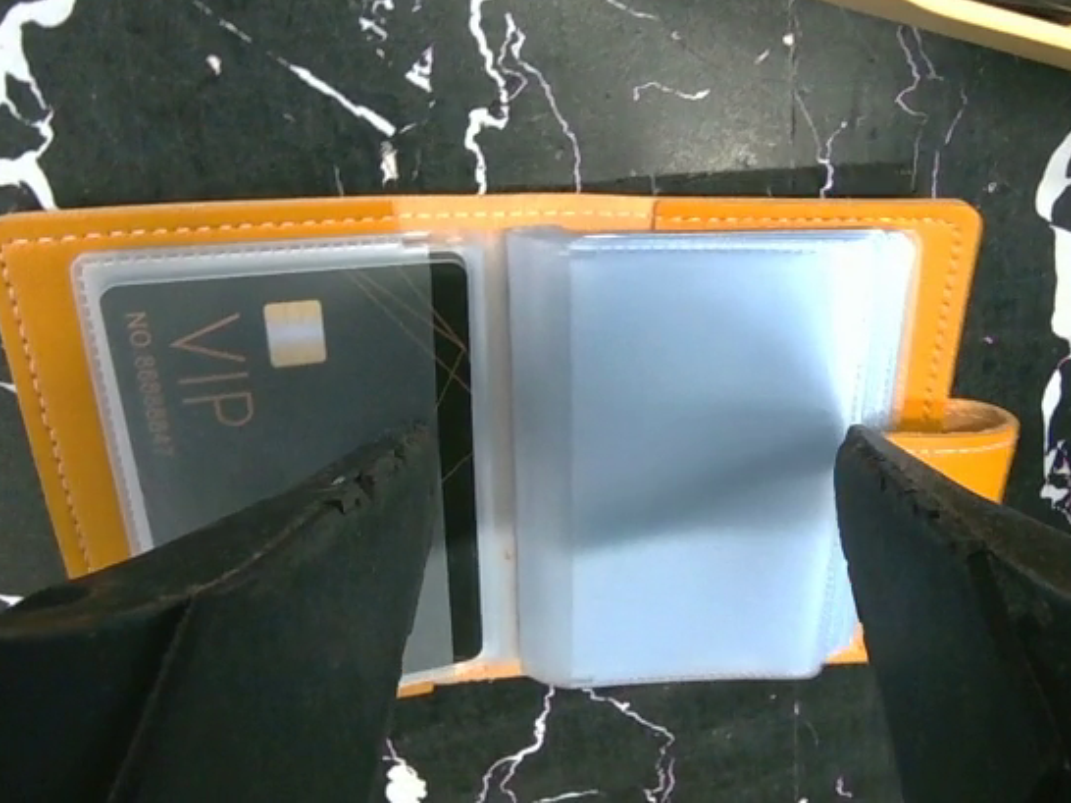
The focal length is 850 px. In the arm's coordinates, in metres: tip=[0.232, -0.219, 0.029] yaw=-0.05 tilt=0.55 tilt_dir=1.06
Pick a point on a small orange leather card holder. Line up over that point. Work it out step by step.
Small orange leather card holder: pixel (663, 336)
Where the gripper would land: (632, 441)
Error right in the image ≈ 0.005 m
Error up in the image ≈ 0.020 m
Image right, in the arm's axes = (cos(yaw), sin(yaw)) = (cos(-0.05), sin(-0.05)) = (0.999, -0.050)
Image up, in the arm's axes = (-sin(yaw), cos(yaw)) = (0.050, 0.999)
Move = error right × image right + error up × image up = 0.005 × (0.999, -0.050) + 0.020 × (0.050, 0.999) = (0.006, 0.020) m
Goal = tip + move = (0.232, -0.219) + (0.006, 0.020) = (0.238, -0.199) m
Distance to move = √(0.006² + 0.020²) = 0.021 m
Already lined up (within 0.02 m)? 0.021 ≥ 0.02, so no
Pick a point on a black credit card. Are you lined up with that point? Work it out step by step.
Black credit card: pixel (277, 362)
Where the gripper would land: (632, 441)
Error right in the image ≈ -0.057 m
Error up in the image ≈ 0.018 m
Image right, in the arm's axes = (cos(yaw), sin(yaw)) = (cos(-0.05), sin(-0.05)) = (0.999, -0.050)
Image up, in the arm's axes = (-sin(yaw), cos(yaw)) = (0.050, 0.999)
Move = error right × image right + error up × image up = -0.057 × (0.999, -0.050) + 0.018 × (0.050, 0.999) = (-0.056, 0.021) m
Goal = tip + move = (0.232, -0.219) + (-0.056, 0.021) = (0.176, -0.198) m
Distance to move = √((-0.056)² + 0.021²) = 0.060 m
Lined up (within 0.02 m)? 0.060 ≥ 0.02, so no
